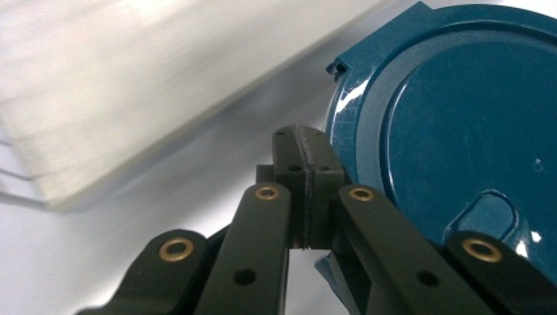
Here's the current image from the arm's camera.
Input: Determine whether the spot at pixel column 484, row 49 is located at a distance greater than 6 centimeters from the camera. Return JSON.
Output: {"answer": true}
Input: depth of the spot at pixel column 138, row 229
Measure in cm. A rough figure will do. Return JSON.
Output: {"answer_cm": 15}
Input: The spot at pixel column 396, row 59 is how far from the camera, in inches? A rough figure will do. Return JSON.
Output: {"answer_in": 5}
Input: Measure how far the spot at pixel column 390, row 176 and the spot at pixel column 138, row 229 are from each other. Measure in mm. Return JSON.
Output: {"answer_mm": 126}
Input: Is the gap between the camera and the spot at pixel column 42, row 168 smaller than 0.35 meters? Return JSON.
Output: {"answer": true}
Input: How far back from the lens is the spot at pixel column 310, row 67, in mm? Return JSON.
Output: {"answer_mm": 186}
